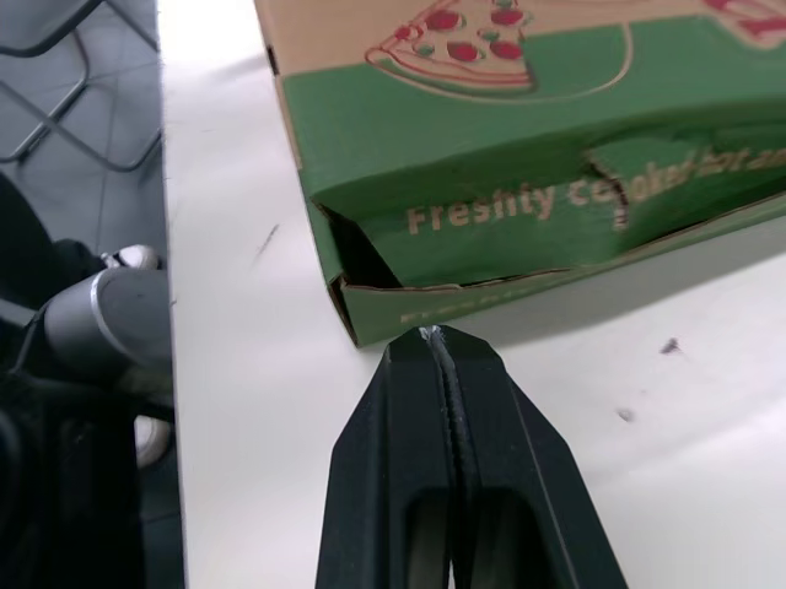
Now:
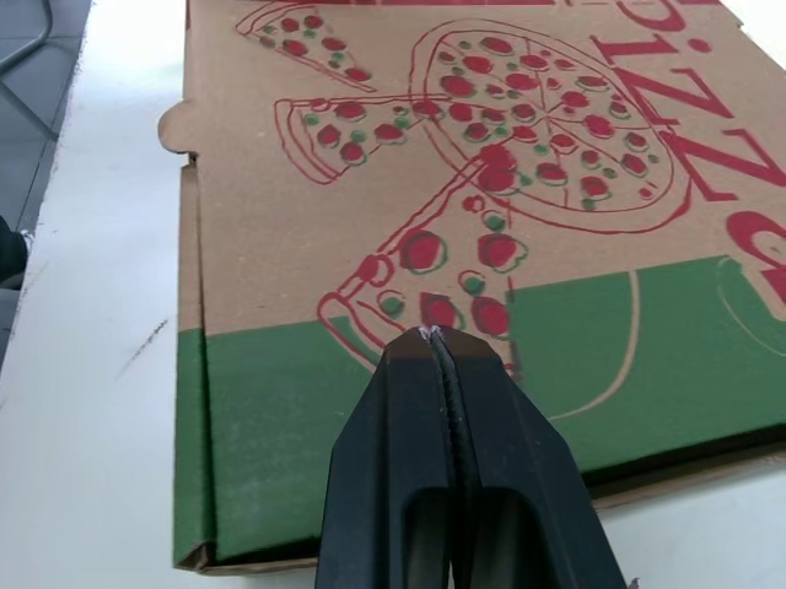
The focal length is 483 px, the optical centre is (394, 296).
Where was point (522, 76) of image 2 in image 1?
out of view
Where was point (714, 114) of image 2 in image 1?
out of view
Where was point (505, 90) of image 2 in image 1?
out of view
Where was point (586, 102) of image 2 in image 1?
out of view
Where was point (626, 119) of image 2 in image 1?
out of view
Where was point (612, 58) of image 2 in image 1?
out of view
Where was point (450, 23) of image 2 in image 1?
out of view
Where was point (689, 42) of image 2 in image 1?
out of view
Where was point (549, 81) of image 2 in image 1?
out of view
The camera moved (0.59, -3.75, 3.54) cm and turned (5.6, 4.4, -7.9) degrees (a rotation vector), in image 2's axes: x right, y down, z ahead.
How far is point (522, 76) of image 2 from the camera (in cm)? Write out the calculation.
Match in image 1: out of view, so can't triangulate
Estimated depth ≈ 17.0 cm
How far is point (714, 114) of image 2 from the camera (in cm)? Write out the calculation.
Match in image 1: out of view, so can't triangulate
Estimated depth ≈ 16.7 cm
